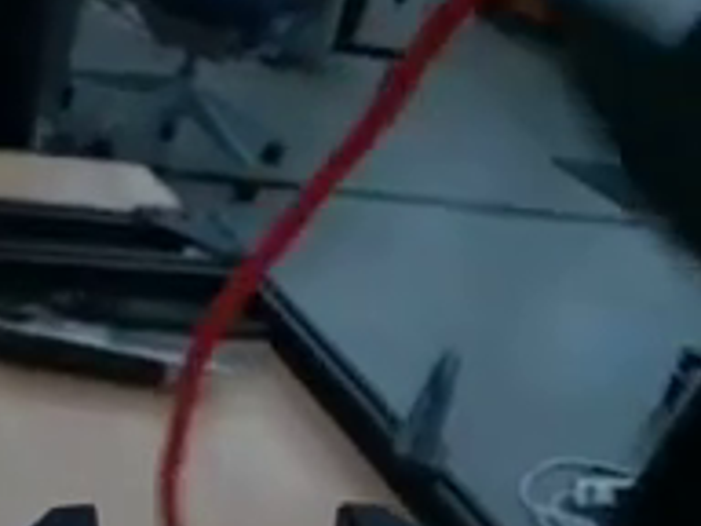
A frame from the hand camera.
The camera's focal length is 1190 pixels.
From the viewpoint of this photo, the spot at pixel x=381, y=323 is 2720 mm away.
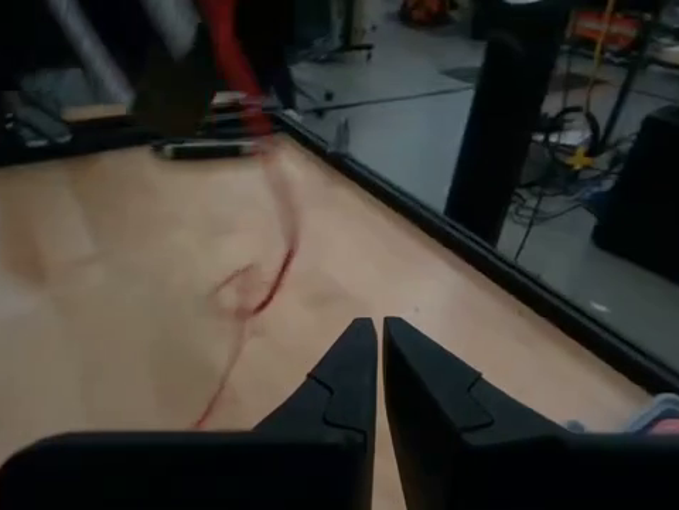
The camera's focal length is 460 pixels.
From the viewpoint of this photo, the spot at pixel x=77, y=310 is 356 mm away.
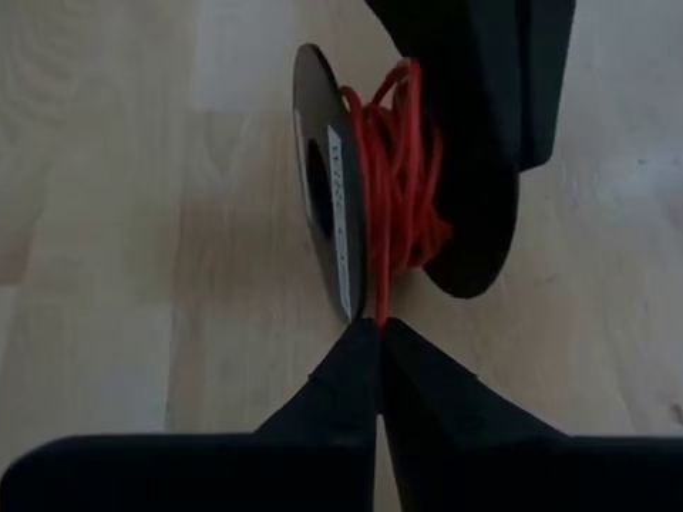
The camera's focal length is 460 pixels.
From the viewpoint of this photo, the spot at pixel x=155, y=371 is 121 mm away.
